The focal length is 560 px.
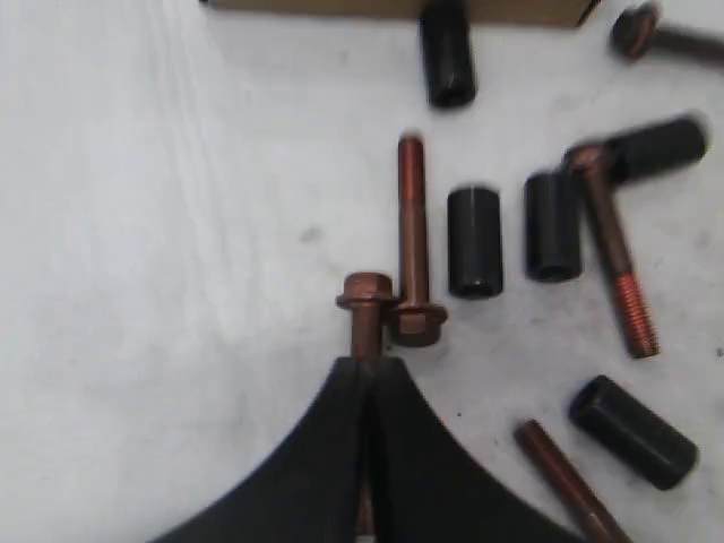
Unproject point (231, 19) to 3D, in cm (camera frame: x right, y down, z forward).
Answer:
(-4.4, -7.7, 18.9)

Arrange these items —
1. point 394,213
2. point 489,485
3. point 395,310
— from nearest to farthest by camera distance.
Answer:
point 489,485, point 395,310, point 394,213

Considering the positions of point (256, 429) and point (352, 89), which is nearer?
point (256, 429)

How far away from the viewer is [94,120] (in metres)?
0.18

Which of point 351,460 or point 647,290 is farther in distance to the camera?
point 647,290

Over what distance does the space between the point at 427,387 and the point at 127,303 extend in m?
0.09

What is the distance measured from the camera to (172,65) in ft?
0.60

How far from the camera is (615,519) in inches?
6.21

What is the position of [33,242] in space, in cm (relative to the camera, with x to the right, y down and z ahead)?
(-9.6, -0.1, 16.4)

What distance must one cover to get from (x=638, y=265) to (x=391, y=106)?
0.10m

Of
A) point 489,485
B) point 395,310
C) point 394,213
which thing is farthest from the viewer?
point 394,213

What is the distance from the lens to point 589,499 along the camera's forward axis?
153 mm

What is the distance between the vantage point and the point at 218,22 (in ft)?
0.62

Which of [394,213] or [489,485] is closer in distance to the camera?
[489,485]

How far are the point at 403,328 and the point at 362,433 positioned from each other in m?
0.06

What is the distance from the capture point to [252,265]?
16.8cm

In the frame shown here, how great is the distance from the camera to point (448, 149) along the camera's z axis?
0.18 m

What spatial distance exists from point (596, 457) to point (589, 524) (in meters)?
0.02

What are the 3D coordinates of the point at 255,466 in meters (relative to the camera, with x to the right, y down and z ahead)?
(-0.029, 0.059, 0.152)

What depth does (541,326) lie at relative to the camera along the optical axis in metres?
0.17

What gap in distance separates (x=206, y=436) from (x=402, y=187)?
92 millimetres

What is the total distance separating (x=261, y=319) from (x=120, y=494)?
0.189 feet

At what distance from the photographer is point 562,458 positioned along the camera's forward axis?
0.16 meters
